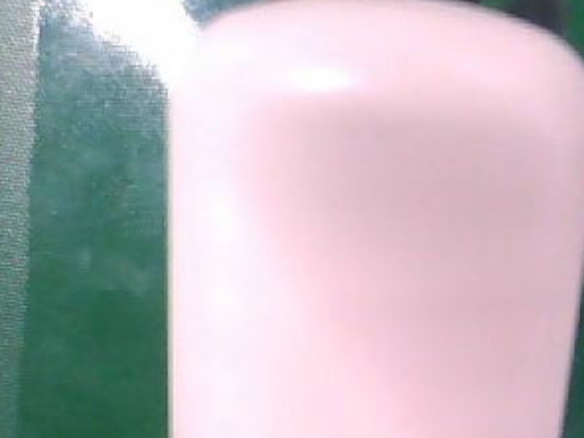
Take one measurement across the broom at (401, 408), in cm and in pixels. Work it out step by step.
Physical span: about 3.9 cm
Opposite edges: (170, 408), (563, 408)
Apparent span = 563 - 170 = 393 px
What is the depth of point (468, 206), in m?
0.08
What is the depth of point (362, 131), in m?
0.08
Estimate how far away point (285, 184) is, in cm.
8.0
